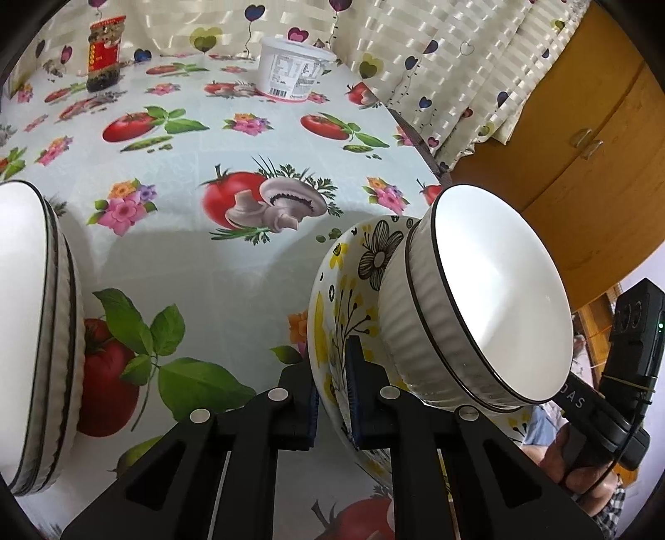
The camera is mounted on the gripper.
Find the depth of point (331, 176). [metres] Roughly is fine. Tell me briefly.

About 0.24 m.

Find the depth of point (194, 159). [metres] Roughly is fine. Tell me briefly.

About 0.19 m.

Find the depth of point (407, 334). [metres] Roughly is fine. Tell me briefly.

About 0.10 m.

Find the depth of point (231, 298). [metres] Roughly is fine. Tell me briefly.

About 0.14 m.

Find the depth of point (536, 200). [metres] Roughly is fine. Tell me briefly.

About 0.63 m.

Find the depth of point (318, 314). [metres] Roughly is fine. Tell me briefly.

About 0.11 m.

